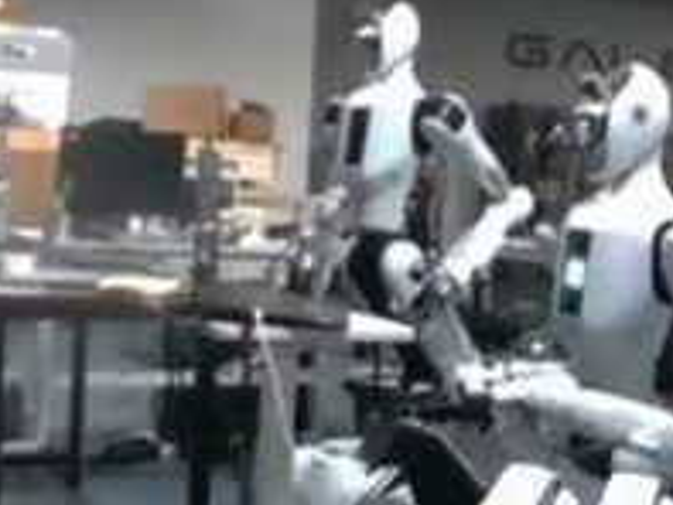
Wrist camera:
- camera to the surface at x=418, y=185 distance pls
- Along the camera's viewing axis, the surface at x=418, y=185 is 316.6 cm out.
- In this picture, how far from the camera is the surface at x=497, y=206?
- The estimated depth of the surface at x=497, y=206 from the camera is 304.8 cm.
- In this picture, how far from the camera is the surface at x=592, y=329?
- The distance from the camera to the surface at x=592, y=329 is 215.0 cm.
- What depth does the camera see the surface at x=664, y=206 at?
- The range from the camera to the surface at x=664, y=206 is 212.8 cm.
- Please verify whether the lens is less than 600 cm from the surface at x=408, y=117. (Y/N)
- Y
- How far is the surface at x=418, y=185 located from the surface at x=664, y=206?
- The straight-line distance between the surface at x=418, y=185 and the surface at x=664, y=206 is 110.3 cm.
